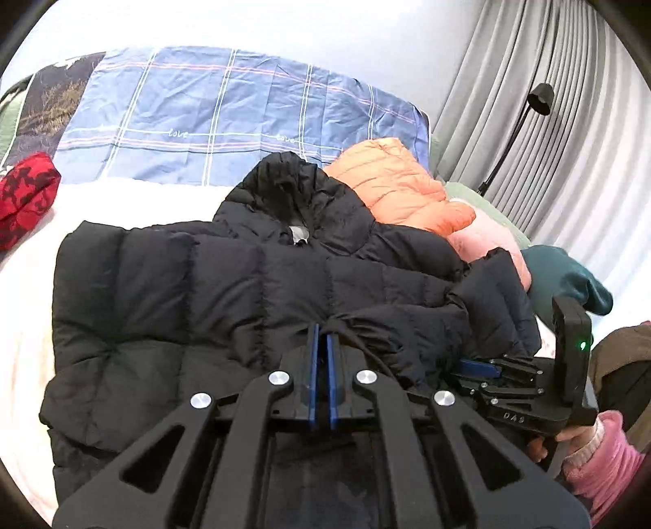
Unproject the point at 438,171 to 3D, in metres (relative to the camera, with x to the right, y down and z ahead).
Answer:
(0.728, -0.609, 1.420)

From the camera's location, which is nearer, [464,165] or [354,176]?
[354,176]

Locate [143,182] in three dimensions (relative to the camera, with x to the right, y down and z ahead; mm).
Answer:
(-403, -187, 436)

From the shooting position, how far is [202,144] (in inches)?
25.88

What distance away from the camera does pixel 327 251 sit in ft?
0.969

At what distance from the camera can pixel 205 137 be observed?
663 millimetres

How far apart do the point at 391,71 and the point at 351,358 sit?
1.457m

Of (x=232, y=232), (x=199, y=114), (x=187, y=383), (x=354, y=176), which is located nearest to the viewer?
(x=187, y=383)

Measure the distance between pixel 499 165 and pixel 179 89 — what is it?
1.527 m

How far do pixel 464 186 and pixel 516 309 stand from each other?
126.7cm

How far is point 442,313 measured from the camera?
0.671 feet

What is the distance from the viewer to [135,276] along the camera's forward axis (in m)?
0.130

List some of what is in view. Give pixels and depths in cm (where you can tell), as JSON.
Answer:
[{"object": "blue plaid cover", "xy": [211, 114], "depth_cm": 65.9}, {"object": "red patterned bag", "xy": [24, 196]}, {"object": "white bed sheet", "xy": [24, 346]}, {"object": "black lamp", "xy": [539, 97]}, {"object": "black puffer jacket", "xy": [211, 293], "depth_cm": 15.3}, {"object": "teal garment", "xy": [565, 280]}]

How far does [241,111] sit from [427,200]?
69.1 centimetres

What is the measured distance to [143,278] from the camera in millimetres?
132

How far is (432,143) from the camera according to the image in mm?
1215

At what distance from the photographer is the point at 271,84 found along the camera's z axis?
73.5 cm

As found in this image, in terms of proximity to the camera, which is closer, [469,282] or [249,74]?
[469,282]
